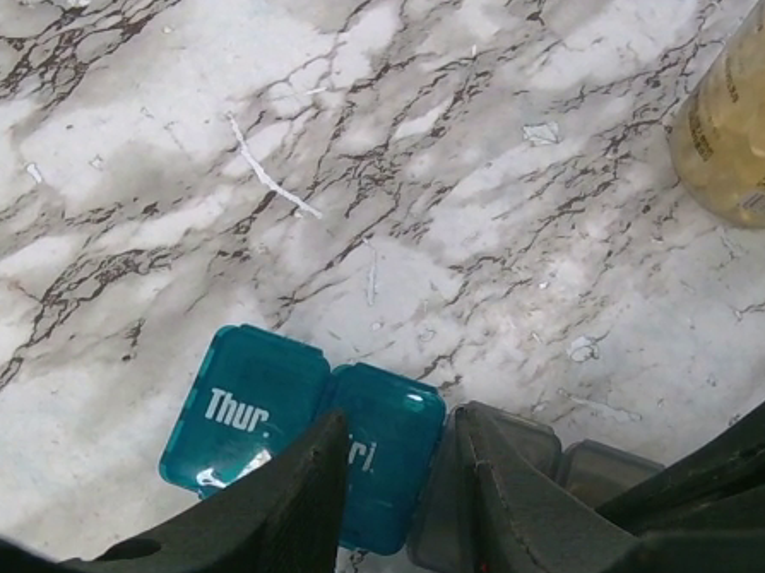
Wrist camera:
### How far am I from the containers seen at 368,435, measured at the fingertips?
0.9 cm.

